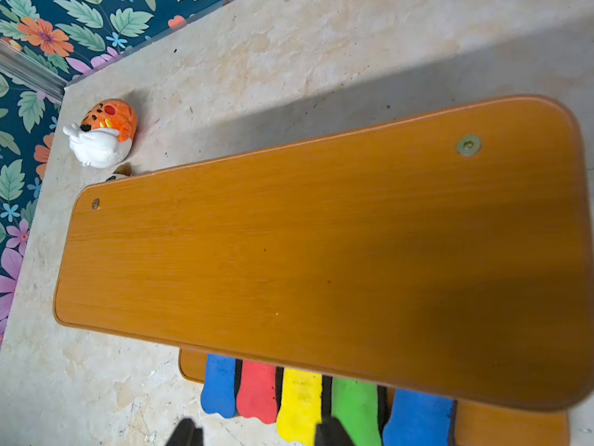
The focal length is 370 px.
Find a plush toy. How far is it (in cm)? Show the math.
Location: (100, 138)
Edge pixels: (75, 154), (136, 115)
Size in pixels = √((136 − 75)² + (154 − 115)²) = 72 px
Real size ≈ 9.6 cm
Depth = focal length × real size ÷ size in pixels = 370 × 9.6 ÷ 72 = 49.3 cm
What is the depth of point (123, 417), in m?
0.402
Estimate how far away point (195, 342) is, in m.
0.181
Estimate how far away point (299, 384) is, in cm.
26.3
